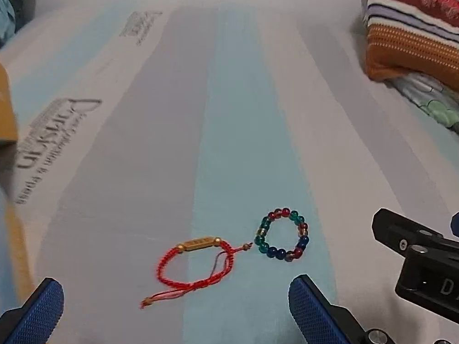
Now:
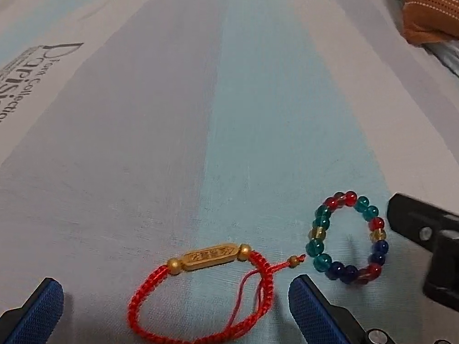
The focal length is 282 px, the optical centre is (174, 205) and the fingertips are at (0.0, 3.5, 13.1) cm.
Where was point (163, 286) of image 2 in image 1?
[174, 259]
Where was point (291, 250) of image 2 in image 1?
[245, 241]
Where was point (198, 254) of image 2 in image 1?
[193, 242]
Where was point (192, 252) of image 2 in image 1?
[189, 241]
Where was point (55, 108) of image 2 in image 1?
[93, 155]
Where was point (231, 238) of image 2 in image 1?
[210, 234]
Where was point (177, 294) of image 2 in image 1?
[181, 263]
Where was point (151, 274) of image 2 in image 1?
[168, 252]
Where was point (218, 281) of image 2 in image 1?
[203, 256]
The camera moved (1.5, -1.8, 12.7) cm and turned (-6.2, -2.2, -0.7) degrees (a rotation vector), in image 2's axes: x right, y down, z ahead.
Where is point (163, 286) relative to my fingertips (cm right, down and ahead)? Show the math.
Match in image 1: (174, 259)
Lens distortion: small
With the camera's turn undone = (174, 259) rotated by (6.2, 2.2, 0.7) degrees = (184, 228)
Parallax in y = 228 − 286 = -58 px
Pixels from centre = 228 − 205 = 23 px
Depth = (focal length × move down − pixels from centre × move ahead) / parallax = (282 × (-1.8) − 23 × 12.7) / (-58) = (-507.6 − 292.1) / (-58) = -799.7 / (-58) = 13.8 cm
Right of the camera = (x − centre x) × depth / focal length = (163 − 174) × 13.8 / 282 = -0.5 cm
Down from the camera = (y − centre y) × depth / focal length = (286 − 205) × 13.8 / 282 = 4.0 cm
From the fingertips = (right, down, depth) − fingertips = (-0.5, 4.0, 13.8) − (0.0, 3.5, 13.1) = (-0.5, 0.5, 0.7) cm
Between the fingers? maybe
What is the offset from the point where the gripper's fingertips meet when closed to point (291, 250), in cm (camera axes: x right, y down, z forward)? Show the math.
Match in image 1: (245, 241)
Lens distortion: small
With the camera's turn undone = (245, 241) rotated by (6.2, 2.2, 0.7) degrees = (256, 211)
Parallax in y = 211 − 250 = -39 px
Pixels from centre = 211 − 205 = 6 px
Depth = (focal length × move down − pixels from centre × move ahead) / parallax = (282 × (-1.8) − 6 × 12.7) / (-39) = (-507.6 − 76.2) / (-39) = -583.8 / (-39) = 15.0 cm
Right of the camera ≈ 6.7 cm
Down from the camera ≈ 2.6 cm
From the fingertips = (right, down, depth) − fingertips = (6.7, 2.6, 15.0) − (0.0, 3.5, 13.1) = (6.7, -0.9, 1.9) cm
Between the fingers? no
